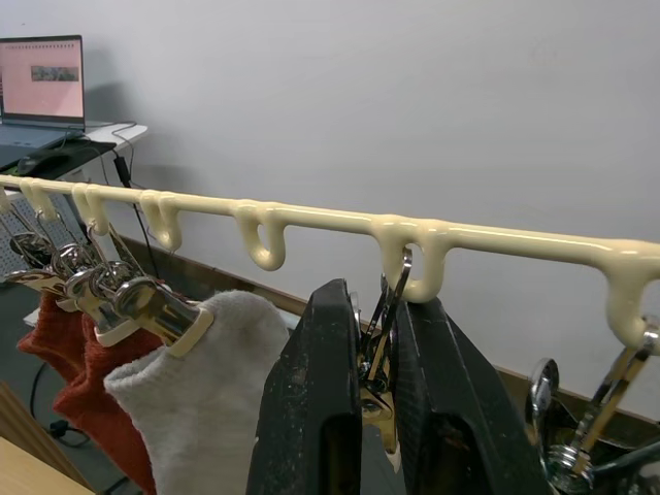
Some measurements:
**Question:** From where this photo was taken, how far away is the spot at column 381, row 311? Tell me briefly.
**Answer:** 8.8 centimeters.

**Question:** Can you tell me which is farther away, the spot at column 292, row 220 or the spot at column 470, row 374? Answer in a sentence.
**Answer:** I think the spot at column 292, row 220.

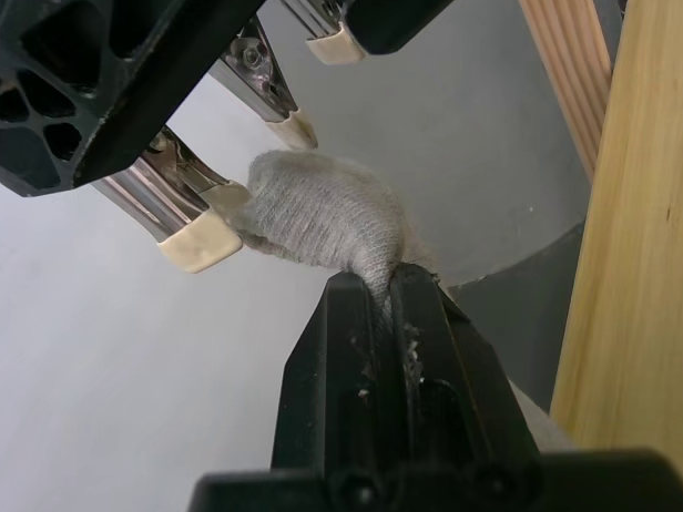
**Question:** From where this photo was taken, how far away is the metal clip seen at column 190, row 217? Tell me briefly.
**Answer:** 10.4 centimeters.

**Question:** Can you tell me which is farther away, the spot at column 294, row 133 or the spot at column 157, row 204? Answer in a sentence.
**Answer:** I think the spot at column 294, row 133.

